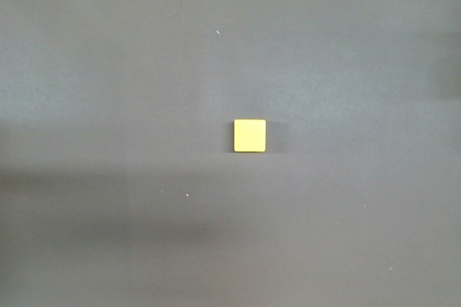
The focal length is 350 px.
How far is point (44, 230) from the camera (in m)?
0.627
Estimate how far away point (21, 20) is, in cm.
55.9
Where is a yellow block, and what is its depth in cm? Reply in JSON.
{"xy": [249, 130], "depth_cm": 54.7}
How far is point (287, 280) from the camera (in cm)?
63.5
